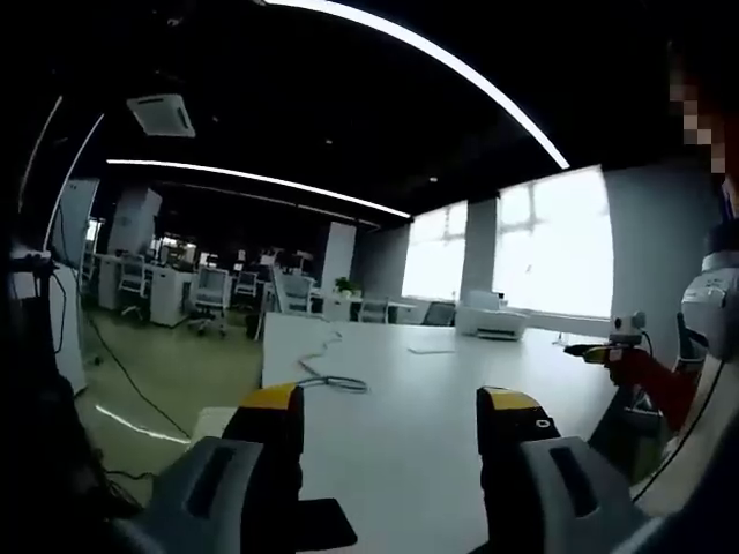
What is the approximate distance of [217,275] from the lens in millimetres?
2859

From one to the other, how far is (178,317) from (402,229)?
4.697 meters

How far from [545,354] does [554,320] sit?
6.462ft

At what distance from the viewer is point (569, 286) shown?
2221 mm

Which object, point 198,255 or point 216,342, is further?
point 198,255

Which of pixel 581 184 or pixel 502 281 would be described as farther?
pixel 502 281

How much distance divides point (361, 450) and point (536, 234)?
3.271m

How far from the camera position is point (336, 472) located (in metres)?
0.168

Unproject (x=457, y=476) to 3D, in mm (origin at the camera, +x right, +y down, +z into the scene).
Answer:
(72, 200, 173)

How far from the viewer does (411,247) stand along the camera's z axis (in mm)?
5018

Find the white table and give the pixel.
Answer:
[439, 427]

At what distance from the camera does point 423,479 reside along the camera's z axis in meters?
0.170

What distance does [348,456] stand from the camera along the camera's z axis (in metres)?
0.198

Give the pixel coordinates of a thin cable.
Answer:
[329,381]

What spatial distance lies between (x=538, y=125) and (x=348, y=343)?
2.382 metres

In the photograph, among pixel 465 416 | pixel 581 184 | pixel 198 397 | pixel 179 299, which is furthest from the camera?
pixel 179 299

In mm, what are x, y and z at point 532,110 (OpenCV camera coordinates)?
(1475, -1663, 1656)

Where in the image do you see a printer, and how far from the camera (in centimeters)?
(499, 323), 127.2 centimeters

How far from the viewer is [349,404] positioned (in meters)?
0.328

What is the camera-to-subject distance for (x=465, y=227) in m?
3.729
